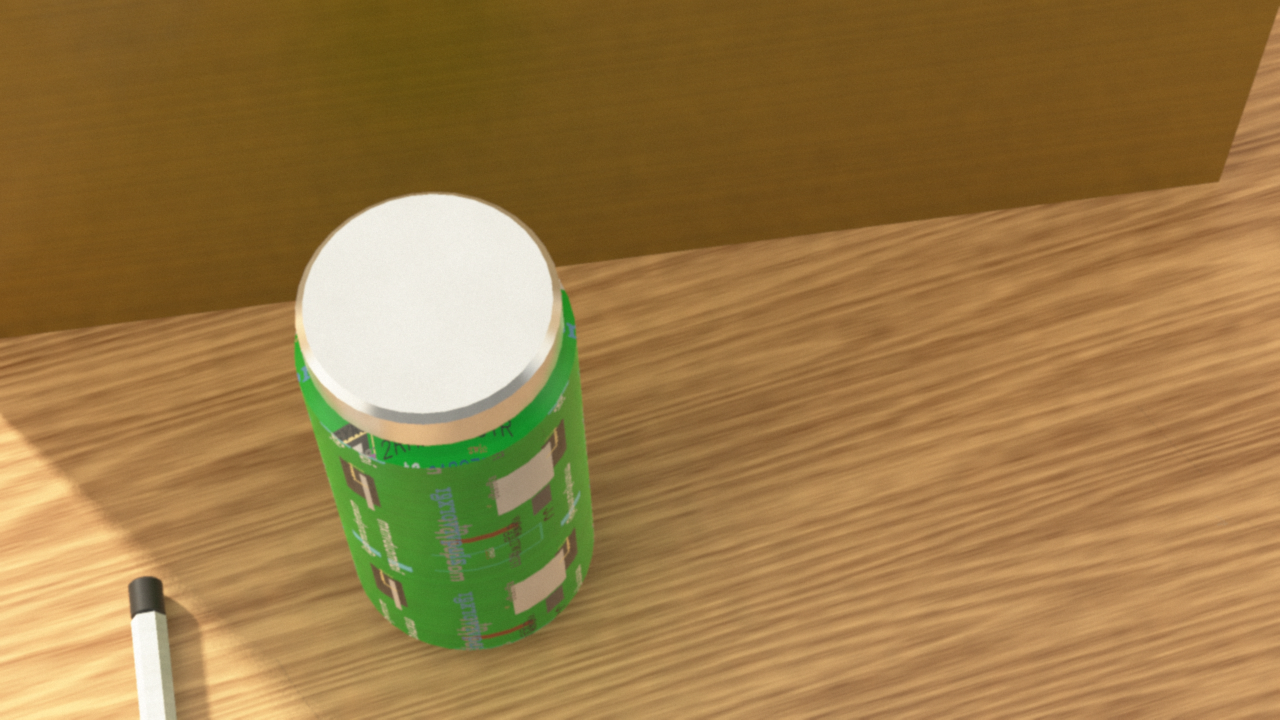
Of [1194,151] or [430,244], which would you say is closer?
[430,244]

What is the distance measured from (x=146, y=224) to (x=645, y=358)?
0.501ft

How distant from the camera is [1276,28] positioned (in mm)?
806

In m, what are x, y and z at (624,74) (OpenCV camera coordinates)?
(-0.004, -0.078, 0.684)

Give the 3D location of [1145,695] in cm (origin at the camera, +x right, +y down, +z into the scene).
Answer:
(14.2, 9.4, 70.1)

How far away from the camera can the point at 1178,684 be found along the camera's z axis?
70.2 centimetres

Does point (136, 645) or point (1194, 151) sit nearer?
point (136, 645)

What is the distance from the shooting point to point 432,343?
0.594 meters

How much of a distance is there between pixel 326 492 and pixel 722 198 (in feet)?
0.480

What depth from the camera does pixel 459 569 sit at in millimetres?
655

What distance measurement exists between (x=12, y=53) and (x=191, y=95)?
0.049m

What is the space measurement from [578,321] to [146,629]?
0.159 metres

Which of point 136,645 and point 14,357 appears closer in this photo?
point 136,645

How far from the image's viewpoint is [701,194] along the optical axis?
0.744 meters

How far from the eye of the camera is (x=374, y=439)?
1.970ft

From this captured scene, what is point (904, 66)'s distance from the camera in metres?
0.699

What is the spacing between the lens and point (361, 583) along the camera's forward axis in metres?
0.714
